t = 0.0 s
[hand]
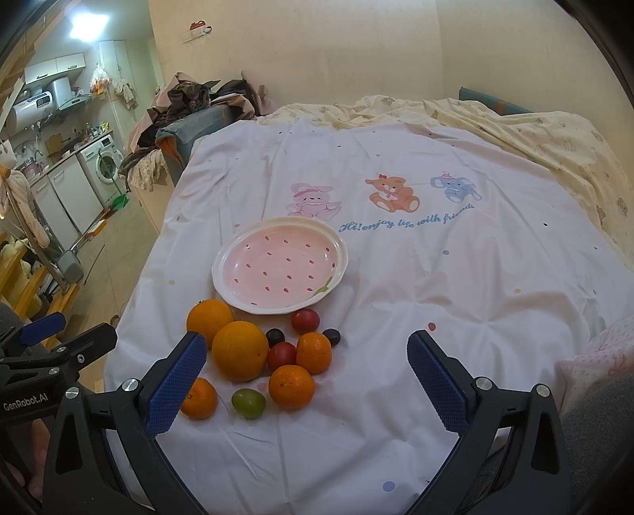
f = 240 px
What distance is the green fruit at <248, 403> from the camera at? 19.6 cm
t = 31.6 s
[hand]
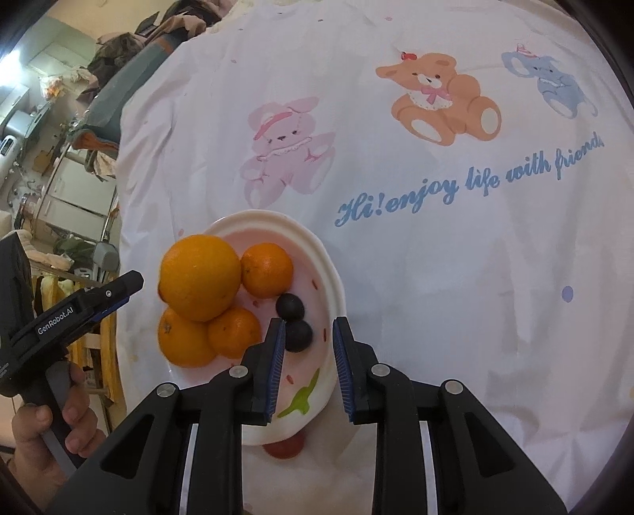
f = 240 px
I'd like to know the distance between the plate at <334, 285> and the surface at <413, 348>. 6.5 cm
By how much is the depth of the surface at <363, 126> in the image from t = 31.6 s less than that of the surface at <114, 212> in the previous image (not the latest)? 177.8 cm
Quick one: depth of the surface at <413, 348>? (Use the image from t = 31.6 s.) 13.4 cm
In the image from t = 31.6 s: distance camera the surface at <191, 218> 26.3 cm
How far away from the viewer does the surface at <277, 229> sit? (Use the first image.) 41.9 cm
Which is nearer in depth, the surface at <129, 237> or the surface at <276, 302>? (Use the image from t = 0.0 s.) the surface at <276, 302>
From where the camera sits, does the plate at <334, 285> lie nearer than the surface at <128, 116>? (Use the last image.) yep
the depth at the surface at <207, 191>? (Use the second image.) 26.0 cm
